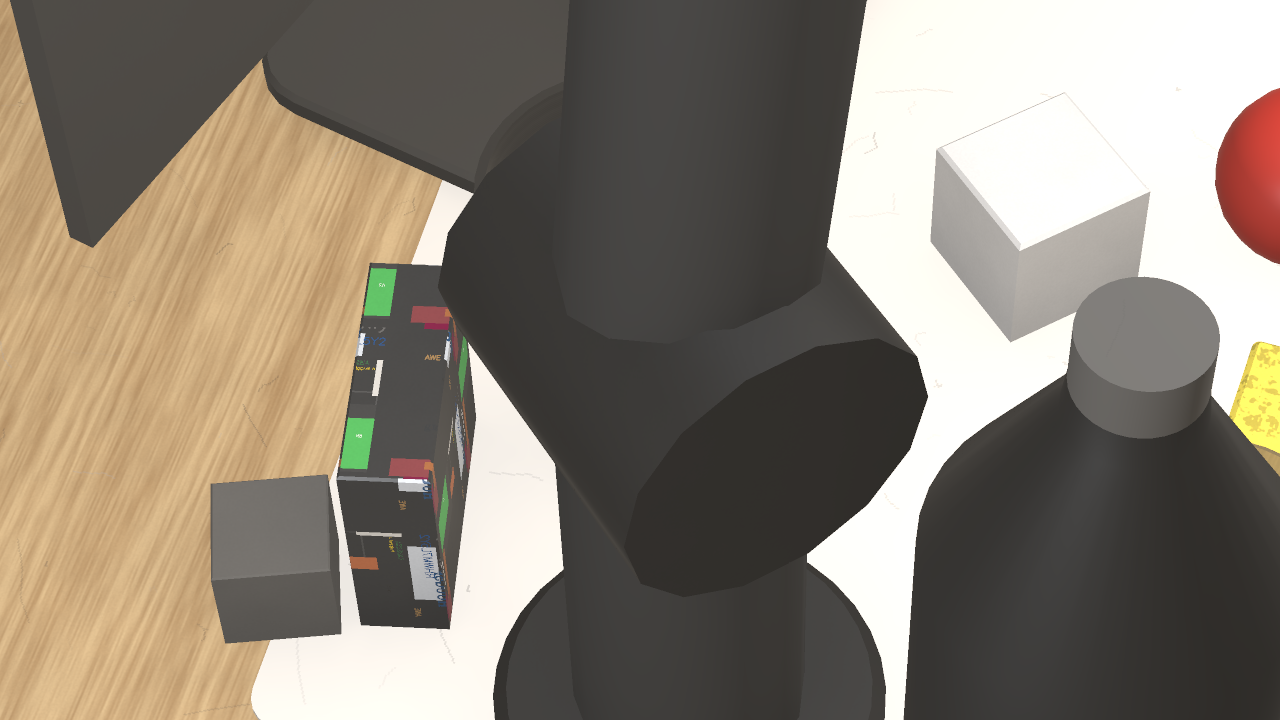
Which lies at a shorter distance from the camera: the block @ (1037, 214) or pixel (72, 169)? pixel (72, 169)
Is pixel (1037, 141) further back in the scene than pixel (1271, 602)? Yes or no? yes
What's the as-the-crow-flies distance from pixel (1271, 602) to the box @ (406, 450), in centimetres? 31.4 cm
how far away is pixel (1144, 41) from the block @ (1037, 214)
[centimetres] 13.7 cm
Which is nearer in depth, the box @ (406, 450) or pixel (606, 89)? pixel (606, 89)
How far back from the lens is pixel (856, 653), in centimetres? 96.1 cm
From pixel (409, 503), how far is pixel (856, 653), in centimetres? 13.6 cm
Estimate how far from the lens pixel (1144, 41) is. [centimetres] 115.2 cm
